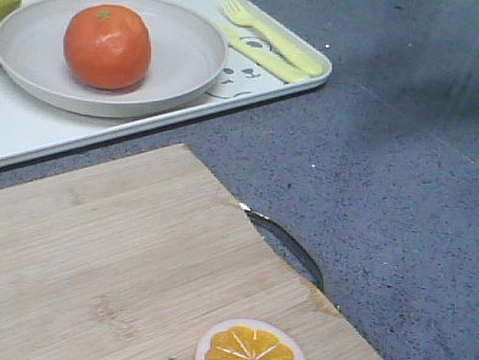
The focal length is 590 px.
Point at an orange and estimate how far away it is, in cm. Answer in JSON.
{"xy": [107, 50], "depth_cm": 46.5}
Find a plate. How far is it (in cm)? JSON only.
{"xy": [189, 48], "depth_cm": 57.0}
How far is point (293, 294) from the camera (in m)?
0.35
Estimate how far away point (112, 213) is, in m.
0.39
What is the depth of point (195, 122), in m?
0.49
